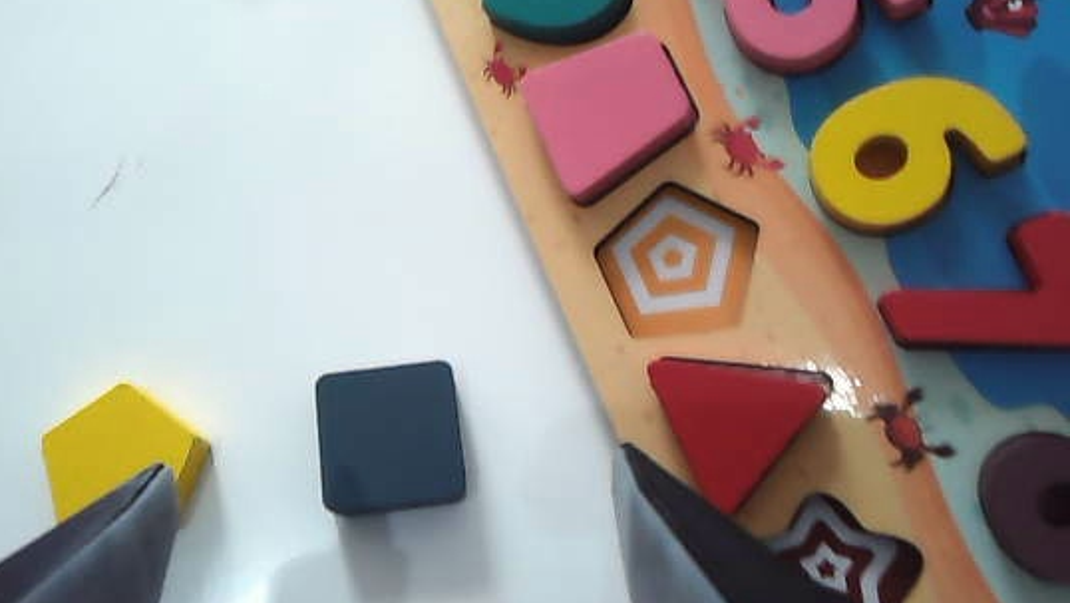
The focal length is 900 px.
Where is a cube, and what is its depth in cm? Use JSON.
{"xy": [390, 436], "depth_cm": 20.2}
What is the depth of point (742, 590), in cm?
8.3
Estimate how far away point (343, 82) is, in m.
0.235
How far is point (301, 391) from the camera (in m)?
0.218
